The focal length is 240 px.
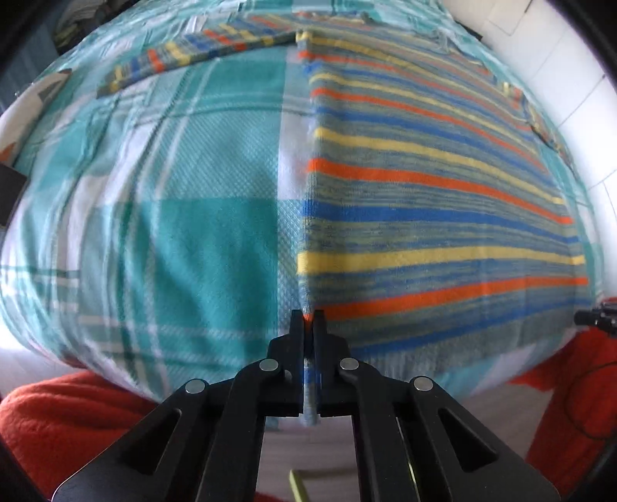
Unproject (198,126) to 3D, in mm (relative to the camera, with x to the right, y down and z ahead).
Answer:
(-74, -91, 136)

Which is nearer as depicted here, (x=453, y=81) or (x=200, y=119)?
(x=200, y=119)

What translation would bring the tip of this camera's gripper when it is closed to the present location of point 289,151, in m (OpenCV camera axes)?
(-0.009, -0.100, 0.007)

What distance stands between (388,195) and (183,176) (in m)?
0.127

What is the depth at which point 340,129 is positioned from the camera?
5.71 inches

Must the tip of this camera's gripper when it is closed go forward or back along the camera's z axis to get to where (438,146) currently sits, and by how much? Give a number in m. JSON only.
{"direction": "forward", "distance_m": 0.025}

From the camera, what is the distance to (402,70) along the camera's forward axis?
0.182 m

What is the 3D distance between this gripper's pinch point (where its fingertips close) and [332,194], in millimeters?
73

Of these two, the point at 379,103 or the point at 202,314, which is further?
the point at 379,103

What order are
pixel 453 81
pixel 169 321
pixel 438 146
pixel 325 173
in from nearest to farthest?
pixel 169 321 < pixel 325 173 < pixel 438 146 < pixel 453 81

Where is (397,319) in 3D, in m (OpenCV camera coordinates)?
(0.052, 0.035, 0.125)

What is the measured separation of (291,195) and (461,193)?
0.125m

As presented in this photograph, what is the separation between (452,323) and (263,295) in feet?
0.382

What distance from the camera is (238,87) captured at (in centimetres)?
15.1

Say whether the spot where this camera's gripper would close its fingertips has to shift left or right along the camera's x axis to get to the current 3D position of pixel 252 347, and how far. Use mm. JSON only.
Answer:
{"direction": "left", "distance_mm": 27}

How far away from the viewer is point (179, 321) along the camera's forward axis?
0.113m

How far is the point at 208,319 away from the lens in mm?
115

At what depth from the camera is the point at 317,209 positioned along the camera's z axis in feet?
0.423

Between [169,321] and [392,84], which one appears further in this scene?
[392,84]

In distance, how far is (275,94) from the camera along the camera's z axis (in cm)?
15.1

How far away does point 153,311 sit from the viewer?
11.2 cm

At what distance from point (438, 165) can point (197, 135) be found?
17.4cm

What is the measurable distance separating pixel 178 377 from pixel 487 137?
32.8cm

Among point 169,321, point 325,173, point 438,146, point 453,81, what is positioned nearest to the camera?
point 169,321

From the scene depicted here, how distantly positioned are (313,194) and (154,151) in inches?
4.47

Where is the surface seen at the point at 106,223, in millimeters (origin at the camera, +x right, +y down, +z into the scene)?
(-128, -22, 113)

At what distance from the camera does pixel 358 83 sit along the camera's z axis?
16.5cm
